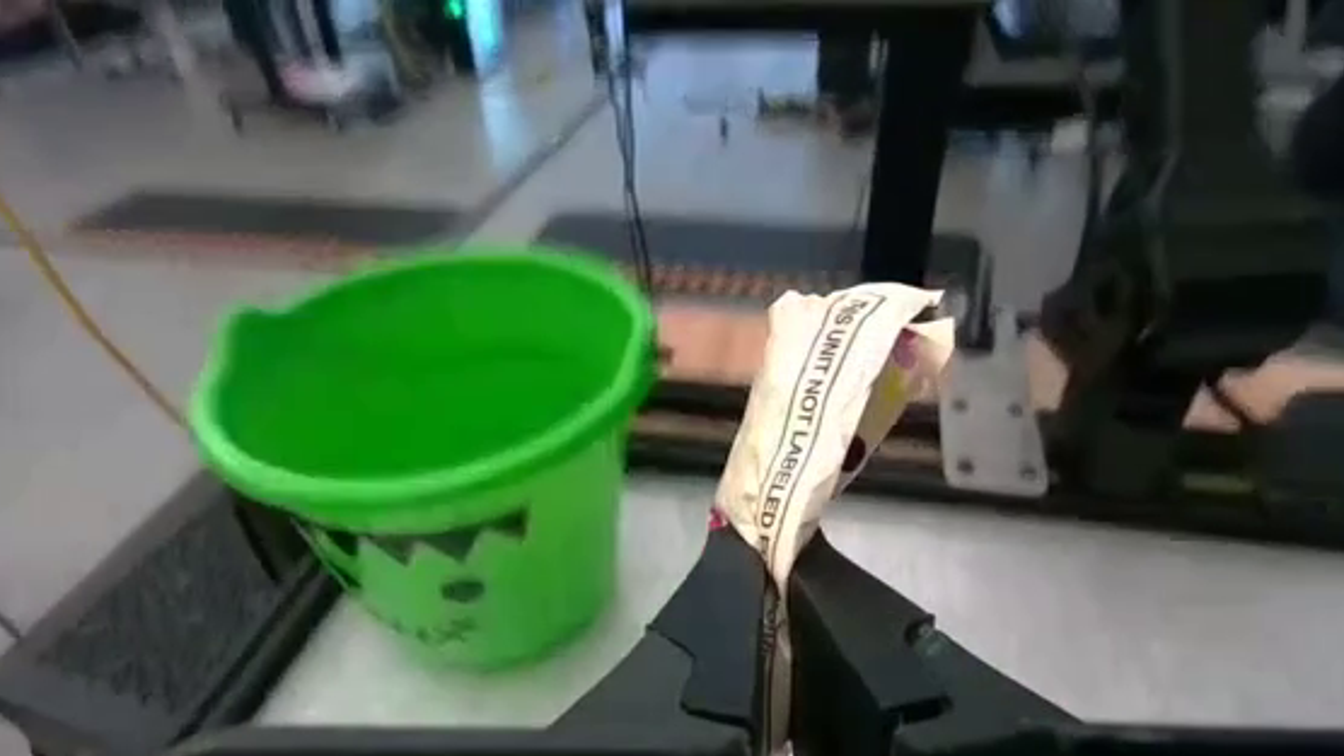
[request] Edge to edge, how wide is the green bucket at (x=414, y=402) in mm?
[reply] Around 147 millimetres, I'd say.
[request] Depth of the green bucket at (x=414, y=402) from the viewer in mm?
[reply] 376 millimetres or so.
